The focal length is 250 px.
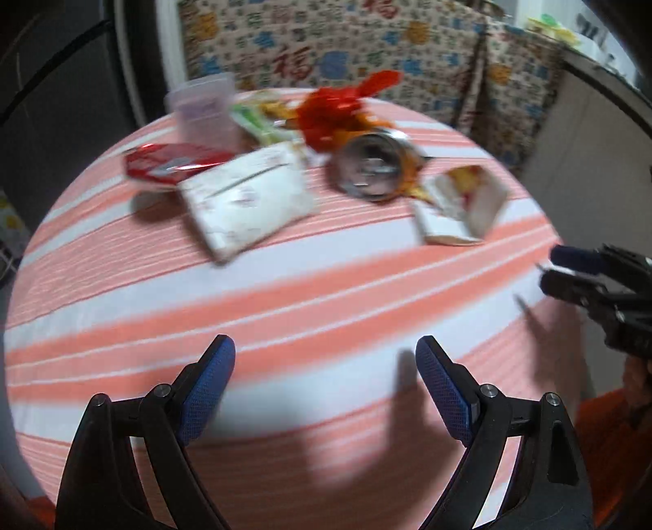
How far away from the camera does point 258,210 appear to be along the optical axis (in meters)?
0.149

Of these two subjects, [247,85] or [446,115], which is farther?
[446,115]

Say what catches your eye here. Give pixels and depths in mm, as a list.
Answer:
- striped bench [285, 293]: 143 mm
- tablecloth [326, 309]: 139 mm
- red shiny wrapper [171, 161]: 151 mm
- tissue pack [249, 199]: 146 mm
- can [375, 167]: 171 mm
- crumpled white paper wrapper [460, 208]: 184 mm

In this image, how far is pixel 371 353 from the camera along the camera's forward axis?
4.91 inches

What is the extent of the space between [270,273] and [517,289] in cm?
18.2

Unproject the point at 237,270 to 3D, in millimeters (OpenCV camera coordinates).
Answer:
(-54, 0, 151)

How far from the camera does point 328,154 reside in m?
0.221

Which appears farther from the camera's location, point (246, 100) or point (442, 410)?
point (246, 100)

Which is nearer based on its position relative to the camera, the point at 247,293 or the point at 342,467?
the point at 342,467

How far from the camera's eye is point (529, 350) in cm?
12.3

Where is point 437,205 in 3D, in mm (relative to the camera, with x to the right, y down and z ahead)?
(95, -54, 190)

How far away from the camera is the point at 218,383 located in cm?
9.0

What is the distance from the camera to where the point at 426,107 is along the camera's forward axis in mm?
726

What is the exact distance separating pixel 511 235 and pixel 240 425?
25.5 centimetres

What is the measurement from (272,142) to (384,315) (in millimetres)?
163

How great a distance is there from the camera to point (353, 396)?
4.39 inches

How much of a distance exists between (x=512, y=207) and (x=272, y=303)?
0.264 m

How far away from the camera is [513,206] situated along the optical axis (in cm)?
21.6
